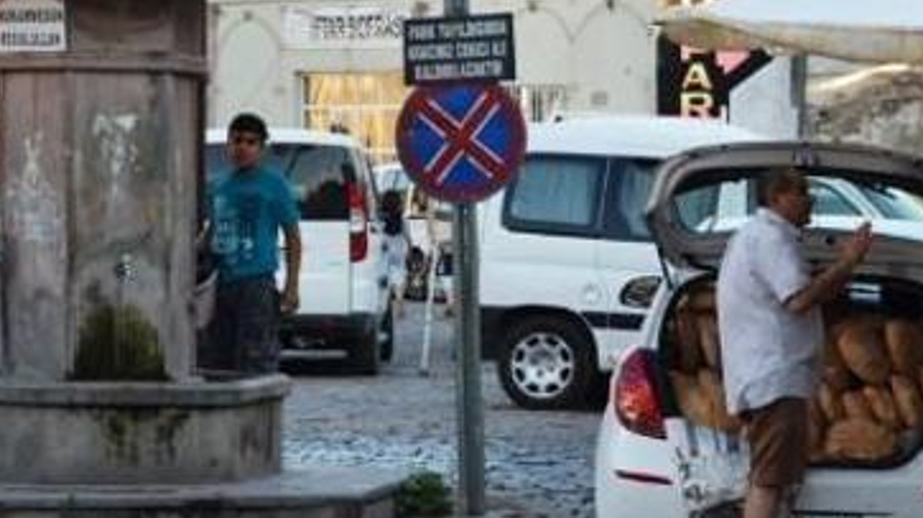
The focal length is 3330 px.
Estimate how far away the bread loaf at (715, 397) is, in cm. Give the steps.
Edges: (715, 370), (715, 430)
Real size ~ 23.7 cm
Size in pixels = 430 - 370 = 60 px
Distance = focal length * real size / size in pixels = 3330 * 23.7 / 60 = 1315.3 cm
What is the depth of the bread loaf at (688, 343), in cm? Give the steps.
Edges: (684, 314), (694, 371)
Real size ~ 23.5 cm
Size in pixels = sqrt((694 - 684)**2 + (371 - 314)**2) = 58 px
Distance = focal length * real size / size in pixels = 3330 * 23.5 / 58 = 1349.2 cm
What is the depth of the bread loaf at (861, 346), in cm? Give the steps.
Edges: (865, 316), (865, 384)
Real size ~ 27.2 cm
Size in pixels = 384 - 316 = 68 px
Distance = focal length * real size / size in pixels = 3330 * 27.2 / 68 = 1332.0 cm
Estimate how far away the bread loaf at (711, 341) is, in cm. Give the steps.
Edges: (708, 312), (715, 370)
Real size ~ 23.5 cm
Size in pixels = sqrt((715 - 708)**2 + (370 - 312)**2) = 58 px
Distance = focal length * real size / size in pixels = 3330 * 23.5 / 58 = 1349.2 cm
